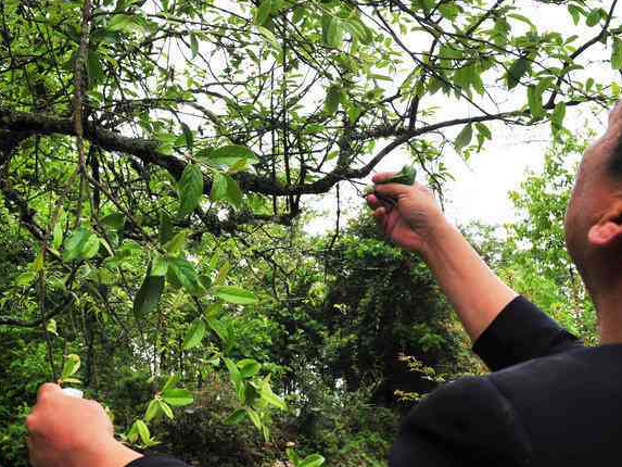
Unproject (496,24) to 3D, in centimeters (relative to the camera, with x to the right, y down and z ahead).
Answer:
(69, -77, 258)

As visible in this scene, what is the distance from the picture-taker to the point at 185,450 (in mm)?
12110

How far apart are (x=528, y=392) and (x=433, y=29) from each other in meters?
1.72

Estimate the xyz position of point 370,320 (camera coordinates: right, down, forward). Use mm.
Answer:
(1285, 1868, 15283)

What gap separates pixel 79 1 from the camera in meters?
3.15

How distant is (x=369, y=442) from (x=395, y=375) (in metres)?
2.14

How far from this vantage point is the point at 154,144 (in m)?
2.89

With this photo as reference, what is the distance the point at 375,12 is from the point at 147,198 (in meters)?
1.91

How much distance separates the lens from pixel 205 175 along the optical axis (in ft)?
5.91

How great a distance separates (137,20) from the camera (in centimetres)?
195

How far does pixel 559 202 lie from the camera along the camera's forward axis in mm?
22201

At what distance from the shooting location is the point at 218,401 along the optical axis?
1249 cm

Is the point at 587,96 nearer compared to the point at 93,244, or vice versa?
the point at 93,244

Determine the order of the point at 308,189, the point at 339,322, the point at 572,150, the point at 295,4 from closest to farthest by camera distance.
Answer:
1. the point at 295,4
2. the point at 308,189
3. the point at 339,322
4. the point at 572,150

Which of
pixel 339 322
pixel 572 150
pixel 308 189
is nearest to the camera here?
pixel 308 189

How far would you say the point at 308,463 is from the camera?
2117mm

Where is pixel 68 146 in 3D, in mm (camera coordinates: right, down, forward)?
(-1831, -663, 5381)

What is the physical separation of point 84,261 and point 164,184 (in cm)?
234

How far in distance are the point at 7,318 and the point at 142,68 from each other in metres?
1.62

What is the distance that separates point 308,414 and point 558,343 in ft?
40.5

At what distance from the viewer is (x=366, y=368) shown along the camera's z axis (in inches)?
612

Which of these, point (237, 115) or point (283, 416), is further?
point (283, 416)
